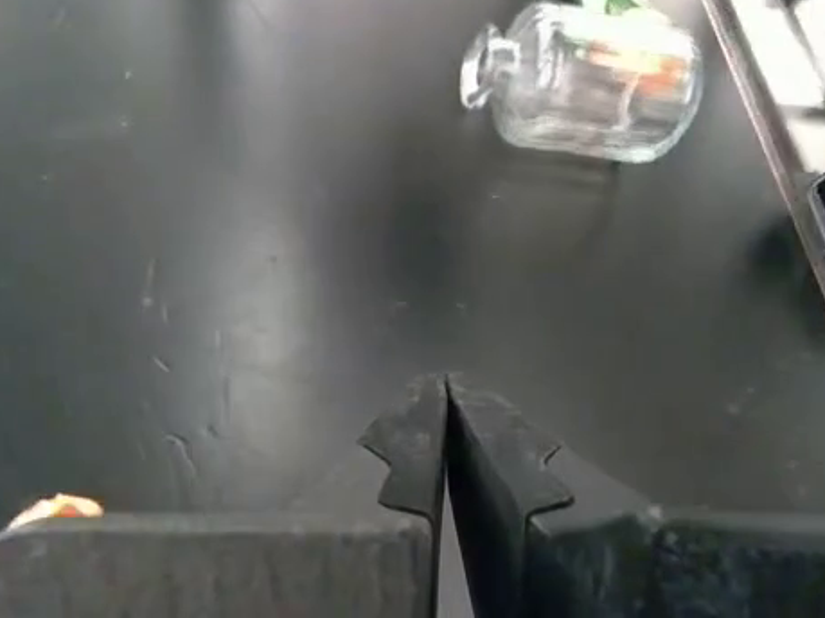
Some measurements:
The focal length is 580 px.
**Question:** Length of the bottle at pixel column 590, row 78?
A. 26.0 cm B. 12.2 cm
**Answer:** B. 12.2 cm

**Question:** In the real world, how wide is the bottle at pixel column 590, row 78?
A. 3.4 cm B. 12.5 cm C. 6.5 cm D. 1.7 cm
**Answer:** C. 6.5 cm

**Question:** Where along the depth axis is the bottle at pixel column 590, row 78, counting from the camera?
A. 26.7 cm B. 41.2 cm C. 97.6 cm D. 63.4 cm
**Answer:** A. 26.7 cm

